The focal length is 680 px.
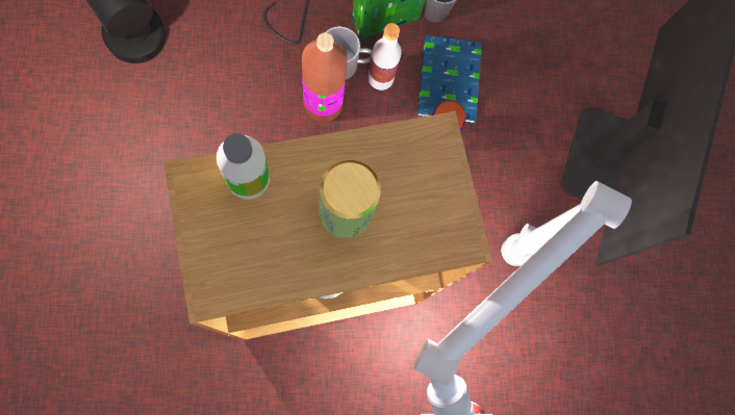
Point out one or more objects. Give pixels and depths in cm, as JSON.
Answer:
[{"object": "can", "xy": [348, 198], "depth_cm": 73.3}, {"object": "book", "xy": [450, 75], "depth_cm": 157.4}, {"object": "bottle", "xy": [324, 78], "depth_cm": 131.2}]

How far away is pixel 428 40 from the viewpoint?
1590 millimetres

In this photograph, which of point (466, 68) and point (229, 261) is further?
point (466, 68)

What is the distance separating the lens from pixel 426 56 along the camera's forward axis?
1580 mm

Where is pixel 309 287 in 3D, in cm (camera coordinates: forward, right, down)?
(83.0, -7.0, 9.8)

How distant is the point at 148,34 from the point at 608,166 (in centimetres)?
107.4

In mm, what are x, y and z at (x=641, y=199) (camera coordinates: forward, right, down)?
(1261, 511, -15)

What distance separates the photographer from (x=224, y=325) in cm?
108.1

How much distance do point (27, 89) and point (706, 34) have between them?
1385mm

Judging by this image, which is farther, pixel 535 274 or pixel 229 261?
pixel 535 274

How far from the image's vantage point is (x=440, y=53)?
1.585 m

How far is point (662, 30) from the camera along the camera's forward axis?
148.6 centimetres

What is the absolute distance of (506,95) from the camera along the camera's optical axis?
1591 millimetres

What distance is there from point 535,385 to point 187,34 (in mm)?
1094

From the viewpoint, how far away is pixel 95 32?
1.548 metres

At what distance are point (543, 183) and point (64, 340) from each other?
108.1cm

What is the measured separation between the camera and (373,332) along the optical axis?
1.447 meters
